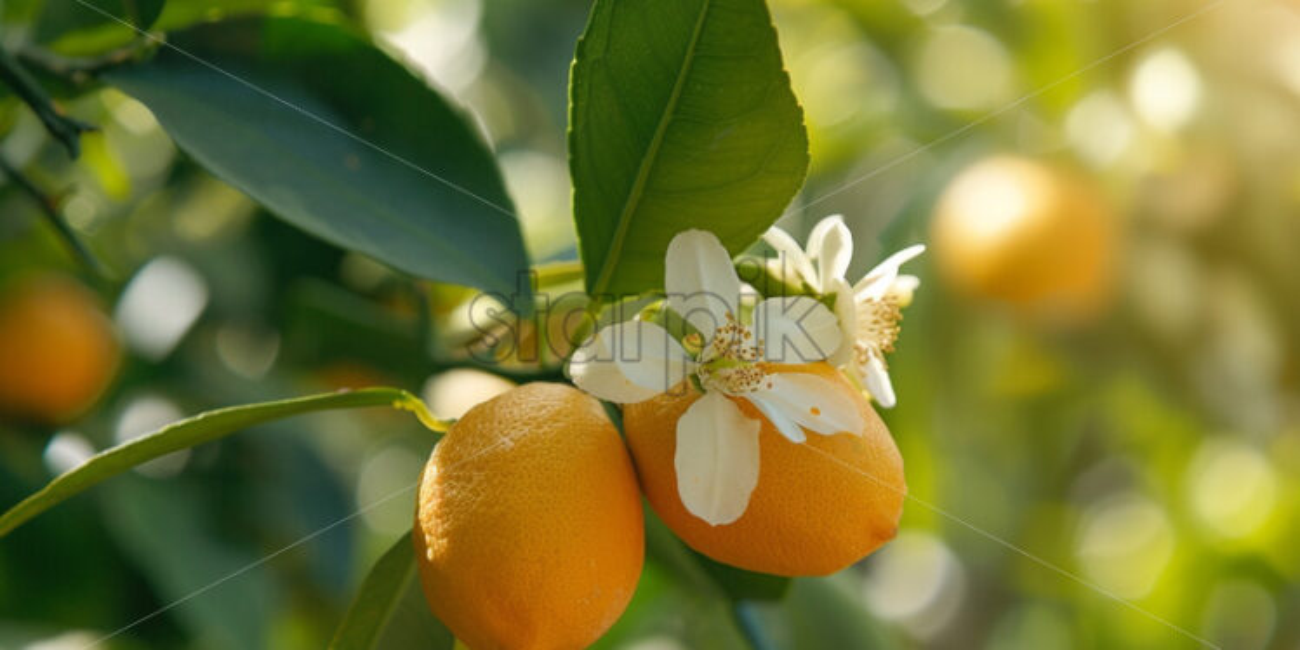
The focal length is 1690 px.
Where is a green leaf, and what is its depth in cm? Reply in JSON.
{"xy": [336, 143], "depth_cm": 37.5}
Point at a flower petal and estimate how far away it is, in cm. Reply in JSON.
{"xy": [716, 459], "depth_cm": 28.8}
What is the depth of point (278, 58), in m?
0.388
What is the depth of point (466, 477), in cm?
29.0
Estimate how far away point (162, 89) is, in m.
0.365
